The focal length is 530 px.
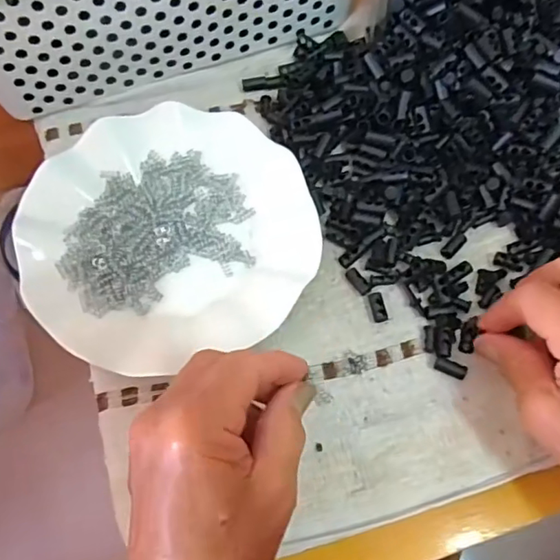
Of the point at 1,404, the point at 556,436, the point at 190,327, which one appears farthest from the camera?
the point at 1,404

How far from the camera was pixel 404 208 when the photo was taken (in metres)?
0.35

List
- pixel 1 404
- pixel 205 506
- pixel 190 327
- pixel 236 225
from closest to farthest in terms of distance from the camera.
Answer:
pixel 205 506, pixel 190 327, pixel 236 225, pixel 1 404

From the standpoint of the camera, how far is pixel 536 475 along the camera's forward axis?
0.30 metres

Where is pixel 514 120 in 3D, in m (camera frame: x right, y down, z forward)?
(0.152, -0.104, 0.347)

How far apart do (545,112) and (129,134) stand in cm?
27.7

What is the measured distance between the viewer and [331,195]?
35.8cm

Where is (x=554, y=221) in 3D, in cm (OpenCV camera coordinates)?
(17.2, -3.7, 33.6)

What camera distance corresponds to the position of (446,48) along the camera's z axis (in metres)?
0.34

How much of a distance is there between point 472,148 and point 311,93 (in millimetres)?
117

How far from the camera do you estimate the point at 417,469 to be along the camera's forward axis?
11.95 inches

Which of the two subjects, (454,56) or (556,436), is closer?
(556,436)

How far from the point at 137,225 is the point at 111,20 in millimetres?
128

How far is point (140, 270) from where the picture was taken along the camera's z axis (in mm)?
336

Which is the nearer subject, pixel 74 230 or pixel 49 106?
pixel 74 230

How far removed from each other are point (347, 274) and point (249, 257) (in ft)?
0.21

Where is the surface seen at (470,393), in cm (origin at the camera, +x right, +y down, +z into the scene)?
(11.4, 6.8, 31.9)

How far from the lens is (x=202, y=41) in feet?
1.24

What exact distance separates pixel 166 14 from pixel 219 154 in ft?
0.31

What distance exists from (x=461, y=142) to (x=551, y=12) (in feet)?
0.32

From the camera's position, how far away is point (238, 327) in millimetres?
318

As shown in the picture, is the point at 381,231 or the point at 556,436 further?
the point at 381,231

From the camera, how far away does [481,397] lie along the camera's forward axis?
0.32m
